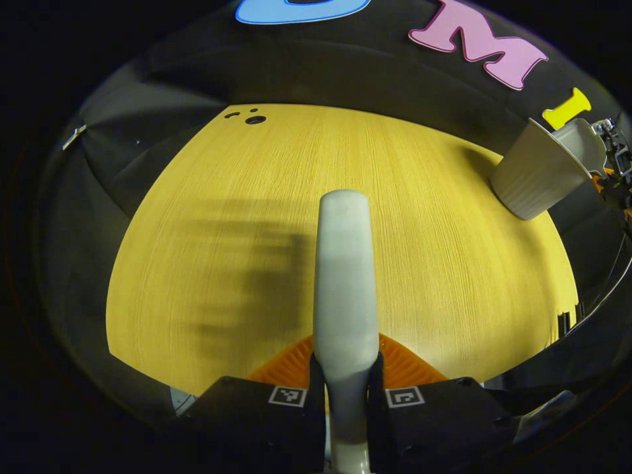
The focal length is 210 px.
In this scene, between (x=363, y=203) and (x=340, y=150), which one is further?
(x=340, y=150)

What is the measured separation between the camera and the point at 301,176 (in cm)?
34.0

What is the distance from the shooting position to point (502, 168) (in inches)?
13.30

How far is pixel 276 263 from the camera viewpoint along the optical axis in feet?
0.842

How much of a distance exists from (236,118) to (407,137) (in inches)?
17.84

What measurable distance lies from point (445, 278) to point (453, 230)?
0.342 feet

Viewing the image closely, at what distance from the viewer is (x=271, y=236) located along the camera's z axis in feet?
0.907

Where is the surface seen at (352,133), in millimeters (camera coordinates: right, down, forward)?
(77, -275, 430)

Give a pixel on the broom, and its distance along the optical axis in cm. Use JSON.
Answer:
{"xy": [343, 276], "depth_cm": 11.3}

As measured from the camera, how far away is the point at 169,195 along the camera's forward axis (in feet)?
0.991

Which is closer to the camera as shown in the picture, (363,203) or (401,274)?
(363,203)

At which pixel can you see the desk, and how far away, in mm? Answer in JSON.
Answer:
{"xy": [423, 263], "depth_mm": 266}

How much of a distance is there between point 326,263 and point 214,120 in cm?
57.9

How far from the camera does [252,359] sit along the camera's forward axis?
7.53 inches

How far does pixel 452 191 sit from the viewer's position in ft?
1.160

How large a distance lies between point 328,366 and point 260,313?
15.0 centimetres

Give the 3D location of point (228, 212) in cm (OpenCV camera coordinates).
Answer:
(-13.0, -4.0, 29.2)

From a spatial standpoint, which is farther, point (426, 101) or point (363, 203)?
point (426, 101)

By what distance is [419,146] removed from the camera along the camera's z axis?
0.433m
